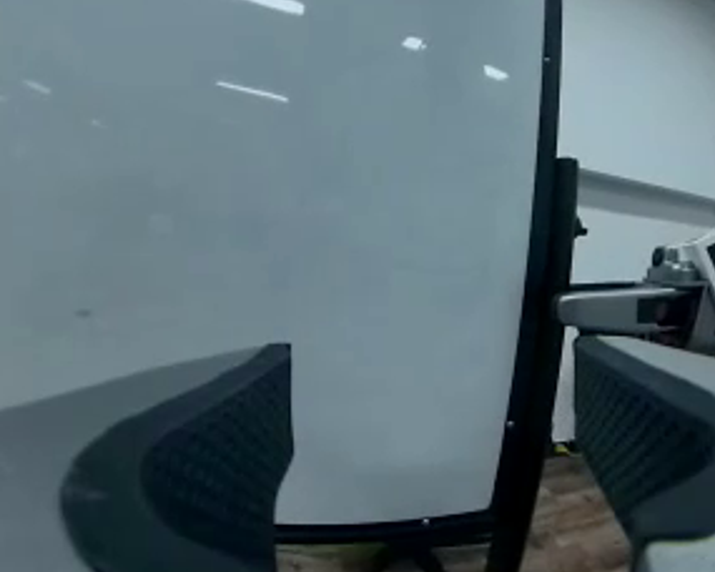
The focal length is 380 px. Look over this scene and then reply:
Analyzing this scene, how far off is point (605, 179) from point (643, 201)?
1.116ft

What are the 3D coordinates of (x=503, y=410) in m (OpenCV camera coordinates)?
(0.115, 0.108, 0.310)

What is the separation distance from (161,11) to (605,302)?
1.280 ft

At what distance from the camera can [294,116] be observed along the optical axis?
24.6 centimetres

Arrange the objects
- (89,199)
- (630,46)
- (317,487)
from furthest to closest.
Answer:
(630,46), (317,487), (89,199)

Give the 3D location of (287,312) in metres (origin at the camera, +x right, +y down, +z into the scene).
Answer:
(-0.047, 0.018, 0.268)

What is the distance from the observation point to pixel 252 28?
0.753 feet

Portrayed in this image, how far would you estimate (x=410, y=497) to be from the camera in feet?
1.016

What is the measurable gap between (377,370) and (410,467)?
0.089 m

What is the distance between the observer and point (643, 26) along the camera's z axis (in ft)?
4.700

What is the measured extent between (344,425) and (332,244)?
0.132m

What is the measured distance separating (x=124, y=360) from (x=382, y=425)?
18.4 cm

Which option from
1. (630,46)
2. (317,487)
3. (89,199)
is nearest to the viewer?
(89,199)

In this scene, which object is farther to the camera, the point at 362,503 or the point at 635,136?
the point at 635,136

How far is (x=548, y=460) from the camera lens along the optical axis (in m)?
1.938

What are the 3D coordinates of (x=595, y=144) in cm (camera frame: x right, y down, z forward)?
(116.5, -64.3, 152.5)

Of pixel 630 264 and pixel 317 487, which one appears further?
pixel 630 264

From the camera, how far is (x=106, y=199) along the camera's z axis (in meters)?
0.237

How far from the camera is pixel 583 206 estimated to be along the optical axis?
1663 mm

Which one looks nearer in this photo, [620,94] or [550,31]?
[550,31]

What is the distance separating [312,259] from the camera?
10.43 inches

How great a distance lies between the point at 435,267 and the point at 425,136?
0.323ft

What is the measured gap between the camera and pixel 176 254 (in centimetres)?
25.1
